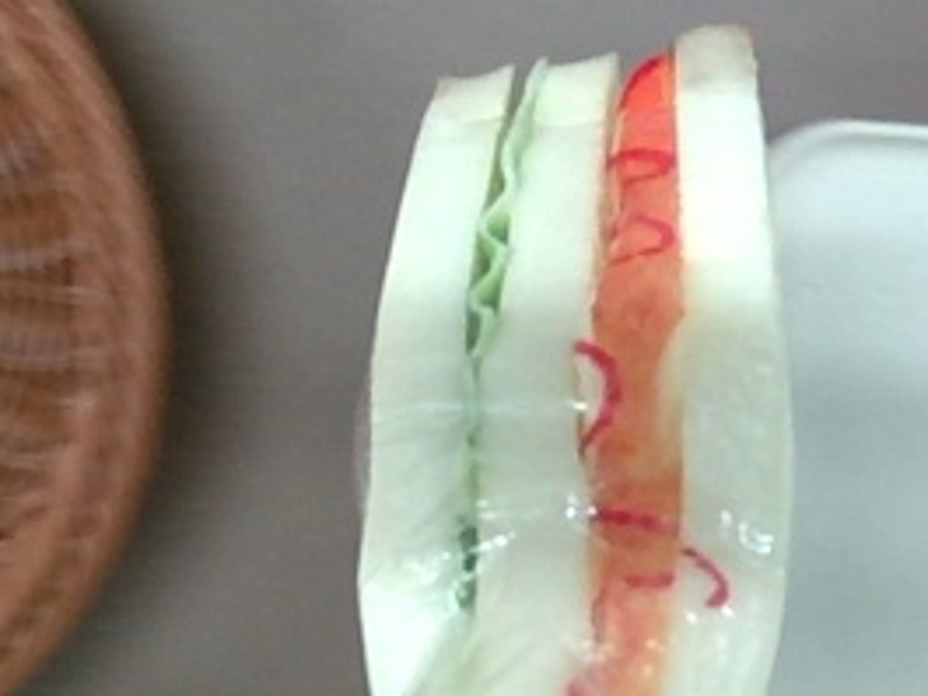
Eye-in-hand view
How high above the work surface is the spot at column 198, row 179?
0.000 metres.
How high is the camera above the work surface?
0.403 metres.
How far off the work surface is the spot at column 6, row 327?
0.016 metres.
